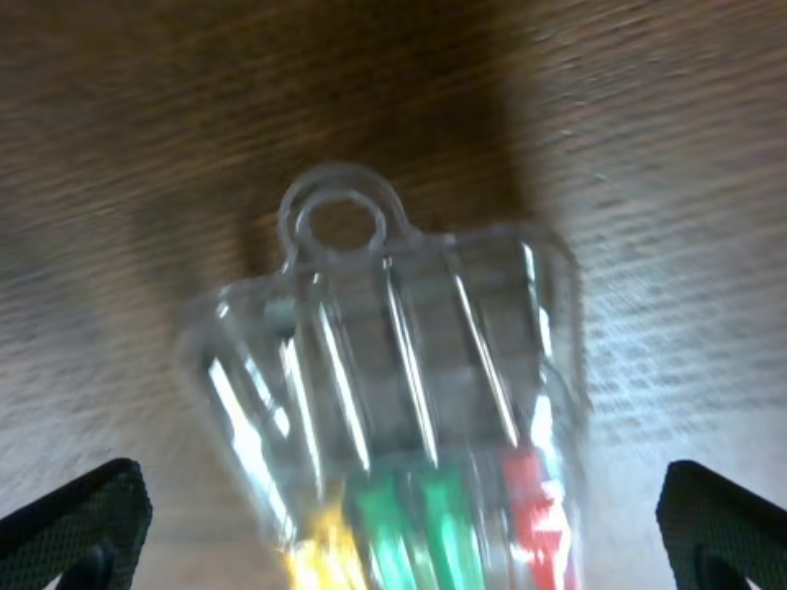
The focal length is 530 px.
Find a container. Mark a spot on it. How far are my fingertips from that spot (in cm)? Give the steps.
Where the fingertips would meet: at (399, 488), depth ≈ 9.5 cm
Container: at (381, 361), depth ≈ 11.9 cm
Forward = object depth − fingertip depth = 11.9 − 9.5 = 2.4 cm
Right of the fingertips ≈ -0.4 cm
Down from the fingertips ≈ -2.0 cm
Total distance = √(forward² + right² + down²) = √(2.4² + (-0.4)² + (-2.0)²) = 3.1 cm
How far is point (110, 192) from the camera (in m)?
0.099
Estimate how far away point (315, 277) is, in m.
0.109
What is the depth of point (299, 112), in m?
0.094
